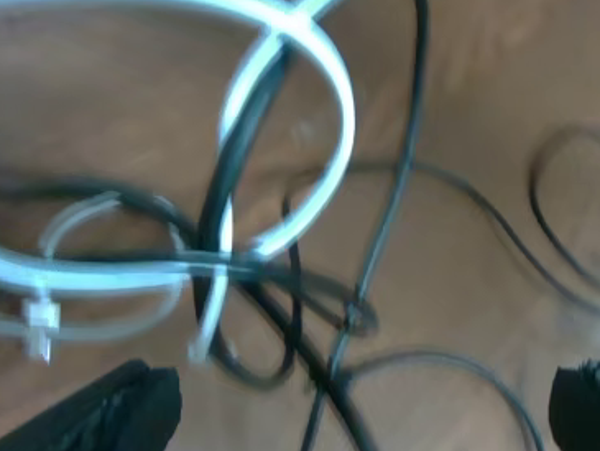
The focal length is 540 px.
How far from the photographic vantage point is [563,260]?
0.413 meters

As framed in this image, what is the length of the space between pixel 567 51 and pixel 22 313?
55.5 cm

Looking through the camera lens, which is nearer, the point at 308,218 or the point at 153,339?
the point at 153,339

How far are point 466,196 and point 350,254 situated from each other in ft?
0.388

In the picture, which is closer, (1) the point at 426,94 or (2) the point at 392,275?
(2) the point at 392,275

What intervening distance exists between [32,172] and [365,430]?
23.8 cm

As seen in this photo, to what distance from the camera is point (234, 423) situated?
0.955 ft

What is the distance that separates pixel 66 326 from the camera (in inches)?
11.33

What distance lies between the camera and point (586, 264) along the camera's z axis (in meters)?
0.420

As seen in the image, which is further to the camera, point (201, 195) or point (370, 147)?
point (370, 147)

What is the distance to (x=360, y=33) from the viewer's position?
45.0 cm

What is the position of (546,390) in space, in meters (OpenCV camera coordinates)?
(0.172, 0.115, 0.357)

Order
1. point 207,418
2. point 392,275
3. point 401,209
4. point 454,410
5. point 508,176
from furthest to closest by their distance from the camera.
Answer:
point 508,176
point 401,209
point 392,275
point 454,410
point 207,418

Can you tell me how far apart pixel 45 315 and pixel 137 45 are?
19.0 centimetres

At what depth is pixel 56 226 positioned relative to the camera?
307 mm

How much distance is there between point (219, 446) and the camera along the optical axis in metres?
0.284

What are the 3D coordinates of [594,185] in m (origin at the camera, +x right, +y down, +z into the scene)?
(0.275, -0.037, 0.466)

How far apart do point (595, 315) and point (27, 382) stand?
38.4 cm

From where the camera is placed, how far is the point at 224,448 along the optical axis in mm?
284

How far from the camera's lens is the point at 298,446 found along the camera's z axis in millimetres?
295

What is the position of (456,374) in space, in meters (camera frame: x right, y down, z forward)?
(0.102, 0.097, 0.342)

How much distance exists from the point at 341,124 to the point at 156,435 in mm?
323

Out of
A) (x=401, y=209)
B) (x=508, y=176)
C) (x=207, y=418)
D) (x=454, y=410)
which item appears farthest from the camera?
(x=508, y=176)
